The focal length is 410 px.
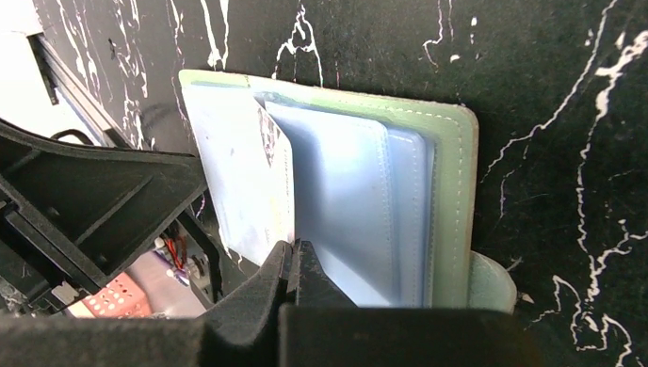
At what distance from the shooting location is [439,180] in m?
0.113

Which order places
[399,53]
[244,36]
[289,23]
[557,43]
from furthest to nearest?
[244,36]
[289,23]
[399,53]
[557,43]

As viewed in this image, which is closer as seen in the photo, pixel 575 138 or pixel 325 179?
pixel 575 138

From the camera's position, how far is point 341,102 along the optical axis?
0.434 ft

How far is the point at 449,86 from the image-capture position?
0.339 ft

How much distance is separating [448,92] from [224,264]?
0.793ft

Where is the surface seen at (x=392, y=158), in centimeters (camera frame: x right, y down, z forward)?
(2.0, -0.7, 12.1)

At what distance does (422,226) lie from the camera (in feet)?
0.394

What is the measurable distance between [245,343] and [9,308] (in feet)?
0.983

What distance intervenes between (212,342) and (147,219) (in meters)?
0.180

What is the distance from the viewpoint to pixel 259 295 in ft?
0.294

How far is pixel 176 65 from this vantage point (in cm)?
21.9

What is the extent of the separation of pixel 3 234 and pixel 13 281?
0.067 ft

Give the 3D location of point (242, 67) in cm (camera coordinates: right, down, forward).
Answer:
(-3.4, -4.8, 17.1)

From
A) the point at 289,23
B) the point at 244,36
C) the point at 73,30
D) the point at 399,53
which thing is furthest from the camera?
the point at 73,30

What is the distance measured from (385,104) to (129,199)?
0.460 feet

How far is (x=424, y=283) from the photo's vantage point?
12.8 centimetres

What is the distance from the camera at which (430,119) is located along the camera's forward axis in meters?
0.109

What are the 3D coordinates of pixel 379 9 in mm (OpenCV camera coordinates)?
(15, -46, 110)

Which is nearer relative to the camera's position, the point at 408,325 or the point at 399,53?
the point at 408,325

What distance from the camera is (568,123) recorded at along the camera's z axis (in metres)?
0.086

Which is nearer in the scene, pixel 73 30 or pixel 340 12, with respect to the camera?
pixel 340 12

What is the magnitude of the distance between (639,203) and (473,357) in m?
0.073
